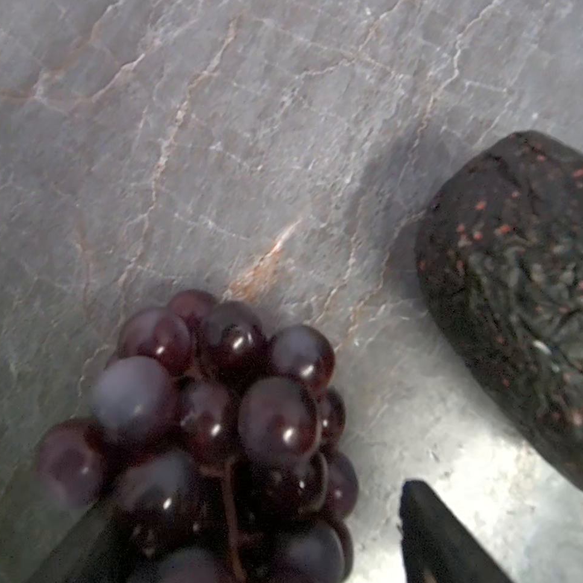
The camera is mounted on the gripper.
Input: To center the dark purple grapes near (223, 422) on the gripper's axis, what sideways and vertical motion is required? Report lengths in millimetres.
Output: 6 millimetres to the left, 21 millimetres up
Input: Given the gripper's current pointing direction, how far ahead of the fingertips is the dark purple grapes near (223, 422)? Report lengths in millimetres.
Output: About 5 millimetres
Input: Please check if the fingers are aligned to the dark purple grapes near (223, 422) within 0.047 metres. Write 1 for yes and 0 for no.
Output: 1
